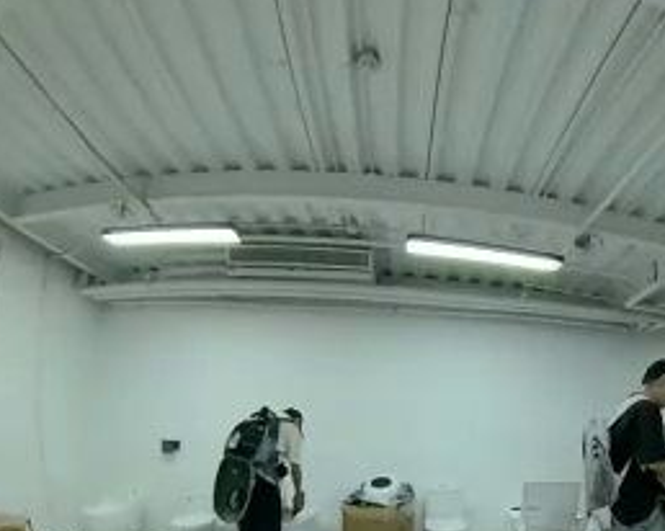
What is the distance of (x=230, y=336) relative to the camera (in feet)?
14.763

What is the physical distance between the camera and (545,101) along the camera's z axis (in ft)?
6.585

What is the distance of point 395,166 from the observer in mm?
2848

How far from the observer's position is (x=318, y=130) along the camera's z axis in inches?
105.63

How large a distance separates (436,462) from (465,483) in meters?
0.374

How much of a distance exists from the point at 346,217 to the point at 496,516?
3.262 metres

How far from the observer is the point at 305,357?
425.6cm

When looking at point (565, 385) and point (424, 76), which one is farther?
point (565, 385)

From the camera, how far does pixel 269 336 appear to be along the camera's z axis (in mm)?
4418

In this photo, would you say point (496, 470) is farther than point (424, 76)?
Yes

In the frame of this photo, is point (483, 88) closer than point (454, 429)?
Yes

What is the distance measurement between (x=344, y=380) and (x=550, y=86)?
127.04 inches

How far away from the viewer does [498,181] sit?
2725 mm

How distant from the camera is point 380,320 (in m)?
4.277

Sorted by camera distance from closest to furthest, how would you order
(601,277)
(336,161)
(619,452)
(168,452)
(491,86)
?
(619,452) < (491,86) < (336,161) < (601,277) < (168,452)

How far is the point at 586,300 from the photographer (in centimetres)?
383.9

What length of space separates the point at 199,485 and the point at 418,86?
159.35 inches

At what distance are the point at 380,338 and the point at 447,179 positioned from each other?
6.442 ft

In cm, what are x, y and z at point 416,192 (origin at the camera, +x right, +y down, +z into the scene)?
(55.3, -52.7, 284.4)

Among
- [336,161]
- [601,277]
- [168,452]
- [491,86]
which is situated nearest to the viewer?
[491,86]

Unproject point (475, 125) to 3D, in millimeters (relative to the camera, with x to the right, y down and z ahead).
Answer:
(776, -880, 2329)

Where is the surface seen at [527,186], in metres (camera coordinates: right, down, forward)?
(1.322, -0.643, 2.681)

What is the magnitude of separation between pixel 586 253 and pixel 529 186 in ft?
3.864
